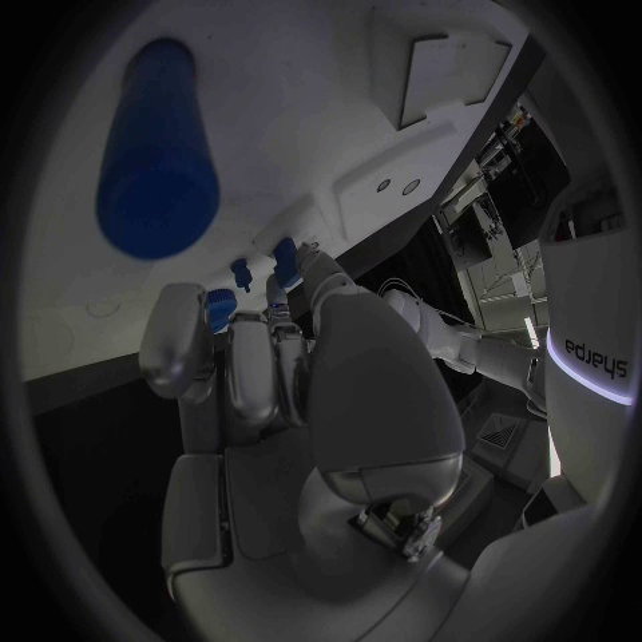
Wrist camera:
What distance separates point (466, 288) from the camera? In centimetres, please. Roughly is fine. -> 230 centimetres
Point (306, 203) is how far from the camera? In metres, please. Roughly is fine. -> 0.11 metres
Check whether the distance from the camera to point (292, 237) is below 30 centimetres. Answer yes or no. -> Yes
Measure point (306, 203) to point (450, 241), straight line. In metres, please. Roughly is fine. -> 1.53 metres
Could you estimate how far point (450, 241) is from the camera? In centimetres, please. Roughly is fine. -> 113 centimetres
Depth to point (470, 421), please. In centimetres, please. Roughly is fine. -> 198 centimetres
